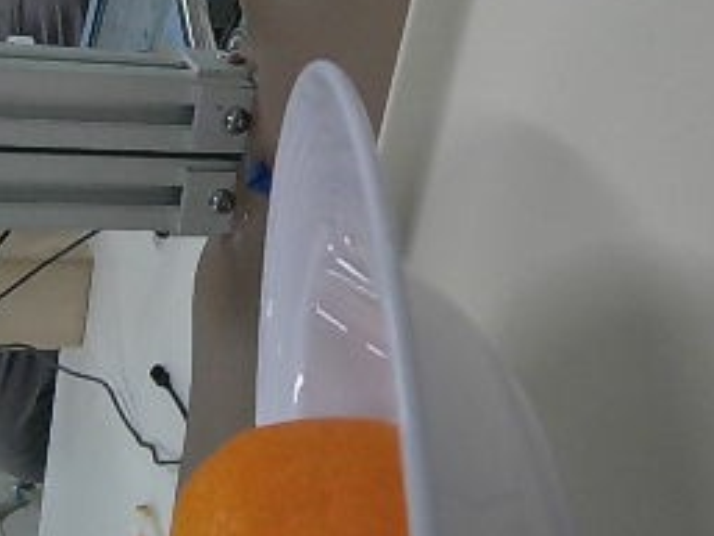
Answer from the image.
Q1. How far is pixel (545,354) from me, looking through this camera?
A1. The depth is 0.301 meters.

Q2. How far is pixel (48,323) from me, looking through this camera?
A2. The depth is 1.181 meters.

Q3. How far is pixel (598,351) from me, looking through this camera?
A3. The depth is 0.283 meters.

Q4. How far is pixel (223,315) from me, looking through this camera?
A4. The depth is 0.508 meters.

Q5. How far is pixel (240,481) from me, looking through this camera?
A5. The depth is 0.206 meters.

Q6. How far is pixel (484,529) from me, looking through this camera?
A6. The depth is 0.160 meters.

